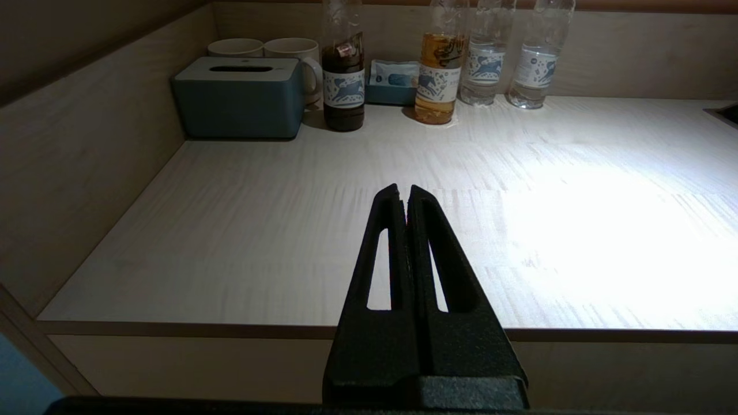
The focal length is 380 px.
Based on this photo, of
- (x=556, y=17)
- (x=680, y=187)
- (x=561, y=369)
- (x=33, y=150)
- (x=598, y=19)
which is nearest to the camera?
(x=33, y=150)

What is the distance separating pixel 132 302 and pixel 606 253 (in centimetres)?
46.3

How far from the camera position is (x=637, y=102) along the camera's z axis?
0.720 m

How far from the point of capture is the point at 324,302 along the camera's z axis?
0.334 meters

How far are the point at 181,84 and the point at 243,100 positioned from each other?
8.4cm

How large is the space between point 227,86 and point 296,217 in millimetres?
224

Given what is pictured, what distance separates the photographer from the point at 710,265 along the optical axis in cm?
37.9

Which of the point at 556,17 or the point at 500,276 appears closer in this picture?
the point at 500,276

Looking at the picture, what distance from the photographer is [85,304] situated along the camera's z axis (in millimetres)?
328

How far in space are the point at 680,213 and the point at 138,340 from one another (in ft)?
1.967

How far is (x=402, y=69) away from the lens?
66.7 cm

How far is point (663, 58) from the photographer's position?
0.686 m

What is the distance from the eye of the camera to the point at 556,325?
0.318 meters

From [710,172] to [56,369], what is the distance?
0.812 meters

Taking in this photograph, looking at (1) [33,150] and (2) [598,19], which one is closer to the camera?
(1) [33,150]

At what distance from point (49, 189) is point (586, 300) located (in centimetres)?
48.9

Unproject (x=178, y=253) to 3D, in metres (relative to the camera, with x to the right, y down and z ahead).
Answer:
(-0.194, 0.042, 0.379)

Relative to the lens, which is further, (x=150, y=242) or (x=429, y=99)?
(x=429, y=99)

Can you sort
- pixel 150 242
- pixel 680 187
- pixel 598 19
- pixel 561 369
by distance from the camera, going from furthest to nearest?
pixel 598 19 > pixel 680 187 > pixel 150 242 > pixel 561 369

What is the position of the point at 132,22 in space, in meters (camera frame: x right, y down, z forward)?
(-0.290, -0.233, 0.454)

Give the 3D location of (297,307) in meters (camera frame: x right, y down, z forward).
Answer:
(-0.063, 0.084, 0.329)

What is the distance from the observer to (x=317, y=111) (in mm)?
646

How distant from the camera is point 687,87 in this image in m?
0.721
